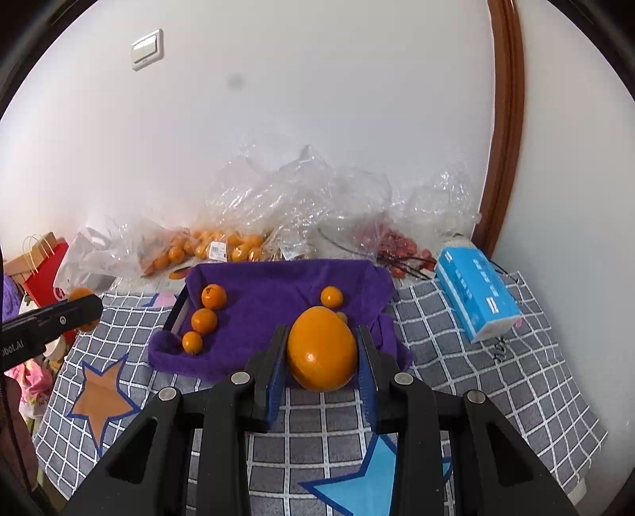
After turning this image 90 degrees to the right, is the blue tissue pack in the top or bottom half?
bottom
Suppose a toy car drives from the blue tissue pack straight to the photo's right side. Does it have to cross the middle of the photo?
no
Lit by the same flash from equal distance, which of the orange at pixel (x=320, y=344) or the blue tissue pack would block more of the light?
the blue tissue pack
